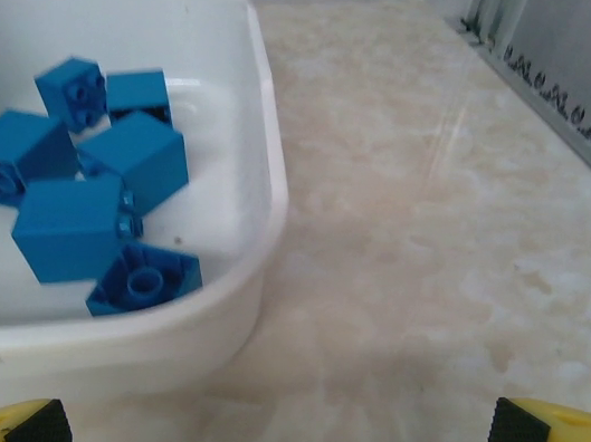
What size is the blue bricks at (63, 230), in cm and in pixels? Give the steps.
Actual size ≈ 4.0 cm
Edges: (12, 235), (120, 226)
Size in pixels = √((120 − 12)² + (235 − 226)²) = 108 px
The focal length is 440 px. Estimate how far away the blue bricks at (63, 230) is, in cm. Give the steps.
Distance = focal length × actual size ÷ size in pixels = 440 × 4.0 ÷ 108 = 16.3 cm
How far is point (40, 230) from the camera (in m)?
0.166
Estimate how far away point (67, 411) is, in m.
0.156
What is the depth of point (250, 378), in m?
0.167
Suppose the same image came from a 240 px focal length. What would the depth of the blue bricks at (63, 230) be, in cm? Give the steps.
Distance = focal length × actual size ÷ size in pixels = 240 × 4.0 ÷ 108 = 8.9 cm
